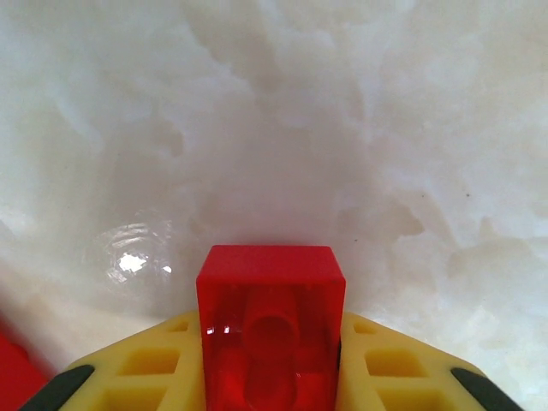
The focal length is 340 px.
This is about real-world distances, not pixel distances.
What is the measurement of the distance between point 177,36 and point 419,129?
6.5cm

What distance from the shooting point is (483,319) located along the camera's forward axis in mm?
101

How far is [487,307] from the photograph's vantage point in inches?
3.95

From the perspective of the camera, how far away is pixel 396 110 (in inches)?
3.36

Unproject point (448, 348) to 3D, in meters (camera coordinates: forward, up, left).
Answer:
(0.104, -0.044, -0.056)

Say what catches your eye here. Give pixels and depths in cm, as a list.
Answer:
- red brick (271, 317): 6.7 cm

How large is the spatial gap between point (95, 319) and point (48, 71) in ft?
0.230

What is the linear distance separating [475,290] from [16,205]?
0.133 m

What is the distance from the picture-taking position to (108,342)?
4.05 inches

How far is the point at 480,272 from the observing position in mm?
97

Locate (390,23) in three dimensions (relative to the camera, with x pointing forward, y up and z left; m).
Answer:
(0.080, 0.044, -0.029)

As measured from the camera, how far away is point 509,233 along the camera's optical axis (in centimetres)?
9.4

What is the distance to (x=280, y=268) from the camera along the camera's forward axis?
7.5cm

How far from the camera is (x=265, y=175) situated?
9.0 centimetres

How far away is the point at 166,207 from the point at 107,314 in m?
0.039
